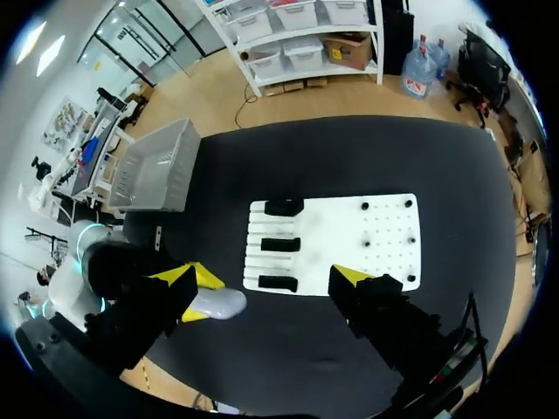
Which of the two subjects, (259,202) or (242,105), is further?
(242,105)

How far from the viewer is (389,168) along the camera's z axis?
0.27 meters

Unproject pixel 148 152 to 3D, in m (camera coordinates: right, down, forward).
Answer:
(-0.419, -0.178, 0.525)

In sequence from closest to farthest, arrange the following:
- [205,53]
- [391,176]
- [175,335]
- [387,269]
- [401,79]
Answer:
[387,269] < [391,176] < [175,335] < [401,79] < [205,53]

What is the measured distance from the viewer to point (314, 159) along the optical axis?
33.1cm

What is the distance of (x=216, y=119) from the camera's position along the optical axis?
1.63 meters

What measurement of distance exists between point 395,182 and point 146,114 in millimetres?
3561

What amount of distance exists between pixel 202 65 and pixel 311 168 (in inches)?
126.42

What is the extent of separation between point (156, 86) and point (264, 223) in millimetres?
4275

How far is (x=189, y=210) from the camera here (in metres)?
0.40

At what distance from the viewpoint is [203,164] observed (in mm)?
426

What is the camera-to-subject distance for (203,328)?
0.29 m

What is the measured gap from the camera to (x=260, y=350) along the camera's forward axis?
0.825 ft

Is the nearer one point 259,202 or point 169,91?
point 259,202

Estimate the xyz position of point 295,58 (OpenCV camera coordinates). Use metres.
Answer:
(0.207, -1.131, 1.095)

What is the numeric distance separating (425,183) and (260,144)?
34.3cm

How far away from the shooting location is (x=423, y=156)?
9.91 inches

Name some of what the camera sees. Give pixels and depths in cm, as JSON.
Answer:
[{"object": "case", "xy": [220, 302], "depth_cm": 14.1}]
